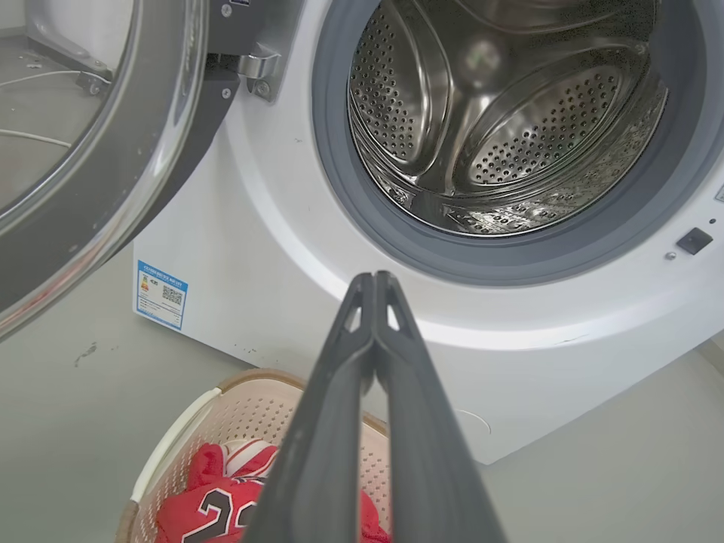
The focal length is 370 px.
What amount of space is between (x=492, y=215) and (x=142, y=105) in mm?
635

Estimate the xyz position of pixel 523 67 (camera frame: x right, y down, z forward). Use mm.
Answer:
(267, -338, 591)

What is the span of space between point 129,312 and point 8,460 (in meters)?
0.22

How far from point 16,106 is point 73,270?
0.09 metres

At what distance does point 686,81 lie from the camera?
0.918ft

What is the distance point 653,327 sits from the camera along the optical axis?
368 mm

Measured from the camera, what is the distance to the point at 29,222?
0.21 meters

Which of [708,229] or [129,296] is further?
[129,296]

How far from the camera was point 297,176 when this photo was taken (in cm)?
37.9

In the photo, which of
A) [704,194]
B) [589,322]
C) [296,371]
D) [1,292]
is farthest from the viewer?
[296,371]

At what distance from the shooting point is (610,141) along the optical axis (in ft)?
2.02

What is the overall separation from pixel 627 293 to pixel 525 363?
0.14 meters

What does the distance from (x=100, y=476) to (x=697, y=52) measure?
70.7 centimetres

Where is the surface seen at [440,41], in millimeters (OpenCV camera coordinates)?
(128, -375, 590)

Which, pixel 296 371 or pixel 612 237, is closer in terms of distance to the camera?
pixel 612 237

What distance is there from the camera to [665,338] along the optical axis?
0.37 m

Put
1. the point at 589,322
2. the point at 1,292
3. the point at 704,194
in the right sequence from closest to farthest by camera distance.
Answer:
the point at 1,292, the point at 704,194, the point at 589,322

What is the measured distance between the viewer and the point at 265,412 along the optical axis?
1.545 feet

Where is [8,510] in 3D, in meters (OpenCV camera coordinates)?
(-0.369, 0.250, 0.392)

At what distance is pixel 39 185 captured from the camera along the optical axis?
0.22 m

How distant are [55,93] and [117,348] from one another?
44.3cm

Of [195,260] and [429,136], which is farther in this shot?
[429,136]

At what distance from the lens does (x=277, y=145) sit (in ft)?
1.19
